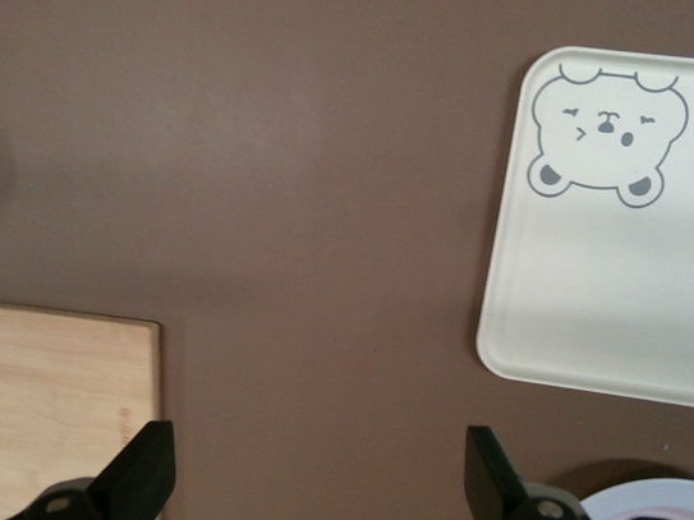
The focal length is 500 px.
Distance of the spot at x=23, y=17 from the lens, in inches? 16.8 inches.
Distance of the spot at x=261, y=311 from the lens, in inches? 17.6 inches.
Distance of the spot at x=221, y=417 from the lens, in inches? 18.6 inches.
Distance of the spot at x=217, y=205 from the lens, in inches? 17.1 inches.
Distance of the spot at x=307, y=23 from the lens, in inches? 15.7 inches.
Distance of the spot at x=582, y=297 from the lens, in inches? 16.0 inches.
